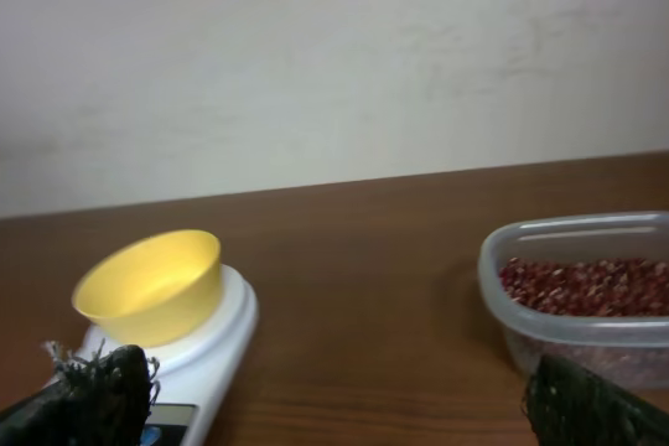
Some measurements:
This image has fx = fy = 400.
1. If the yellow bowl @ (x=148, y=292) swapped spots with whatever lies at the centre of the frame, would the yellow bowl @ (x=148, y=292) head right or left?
right
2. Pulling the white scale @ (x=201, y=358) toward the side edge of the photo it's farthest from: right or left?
right
